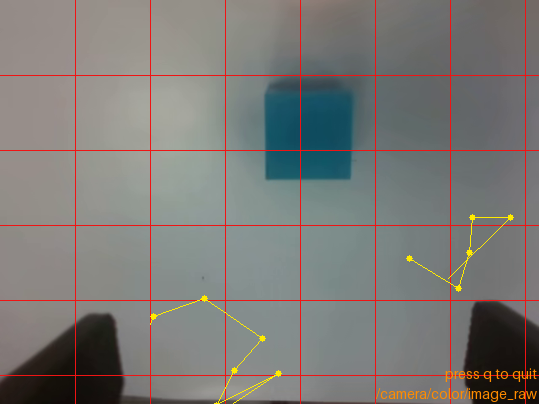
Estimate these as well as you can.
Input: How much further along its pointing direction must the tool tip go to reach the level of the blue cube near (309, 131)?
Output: 12.6 cm
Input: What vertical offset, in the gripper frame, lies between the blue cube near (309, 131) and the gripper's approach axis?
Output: up 1.7 cm
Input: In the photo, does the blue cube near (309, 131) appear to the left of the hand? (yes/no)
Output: no
